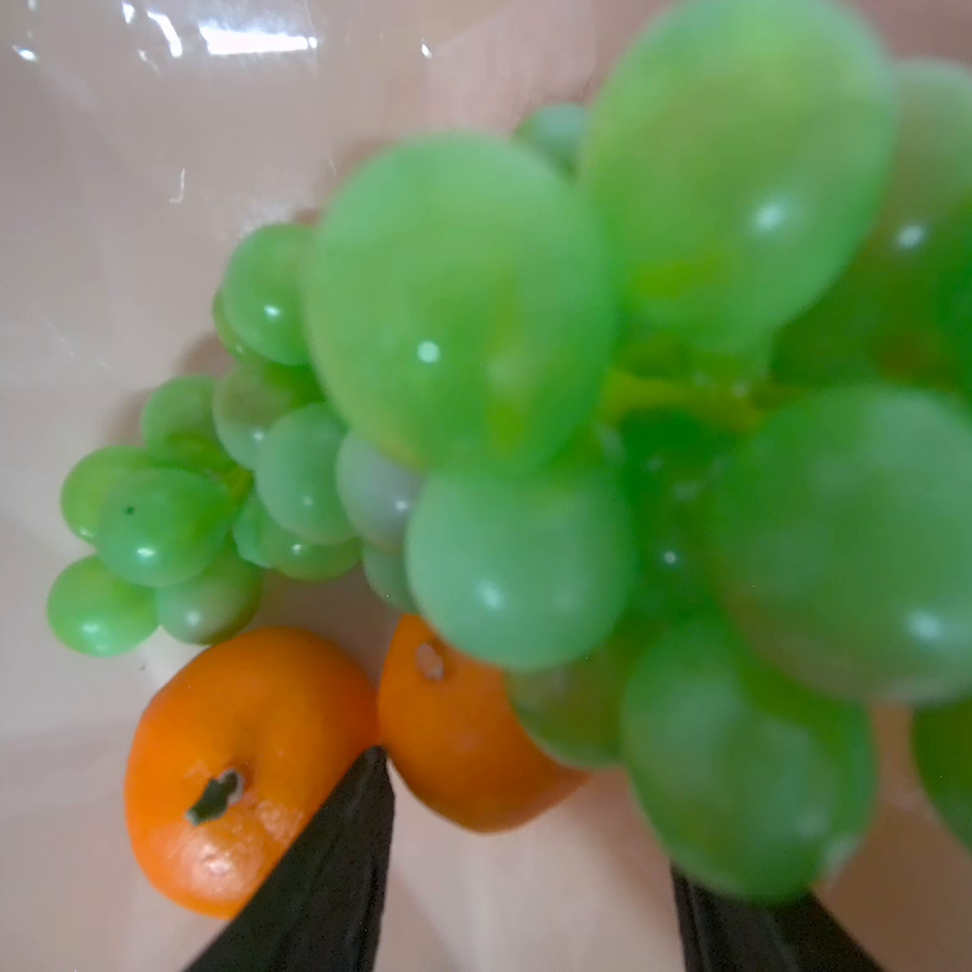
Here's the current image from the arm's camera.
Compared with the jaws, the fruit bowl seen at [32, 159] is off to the left.
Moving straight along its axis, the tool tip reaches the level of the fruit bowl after five centimetres.
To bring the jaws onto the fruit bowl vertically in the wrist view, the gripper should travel nine centimetres up.
